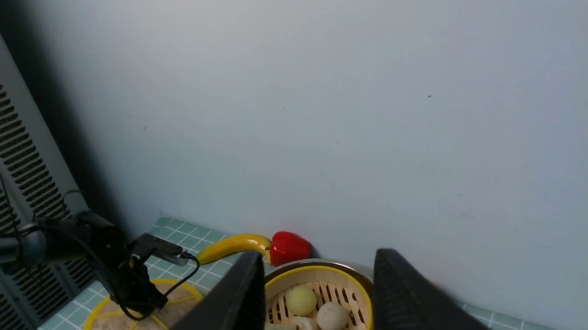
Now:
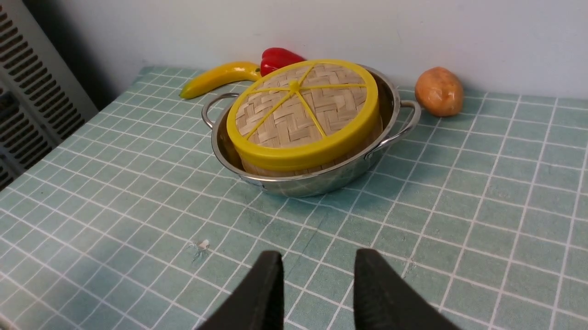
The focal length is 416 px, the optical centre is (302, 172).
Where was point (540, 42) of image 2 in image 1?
[508, 278]
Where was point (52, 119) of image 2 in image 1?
[70, 267]
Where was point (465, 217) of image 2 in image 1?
out of view
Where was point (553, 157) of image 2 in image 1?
out of view
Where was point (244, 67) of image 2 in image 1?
[255, 240]
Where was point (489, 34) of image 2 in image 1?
[467, 264]
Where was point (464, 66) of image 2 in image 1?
[446, 281]
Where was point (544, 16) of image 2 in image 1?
[510, 262]
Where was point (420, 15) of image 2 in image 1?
[410, 238]
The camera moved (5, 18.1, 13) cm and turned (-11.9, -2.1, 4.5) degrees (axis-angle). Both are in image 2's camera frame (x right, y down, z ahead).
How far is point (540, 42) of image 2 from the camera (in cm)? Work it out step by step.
Match in image 1: (508, 278)
Lens distortion: small
Without the rotation = (508, 278) rotated by (11.9, 2.1, -4.5) degrees = (526, 174)
Parallax in y = 174 - 42 = 132 px
Pixels from centre = 174 - 172 = 2 px
Depth = (focal length * move down - pixels from centre * move ahead) / parallax = (416 * 18.1 - 2 * 13) / 132 = (7529.6 - 26) / 132 = 7503.6 / 132 = 56.8 cm
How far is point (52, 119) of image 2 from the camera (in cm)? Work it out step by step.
Match in image 1: (70, 267)
Lens distortion: small
Without the rotation = (70, 267) rotated by (11.9, 2.1, -4.5) degrees = (100, 194)
Parallax in y = 194 - 119 = 75 px
Pixels from centre = 194 - 172 = 22 px
Depth = (focal length * move down - pixels from centre * move ahead) / parallax = (416 * 18.1 - 22 * 13) / 75 = (7529.6 - 286) / 75 = 7243.6 / 75 = 96.6 cm
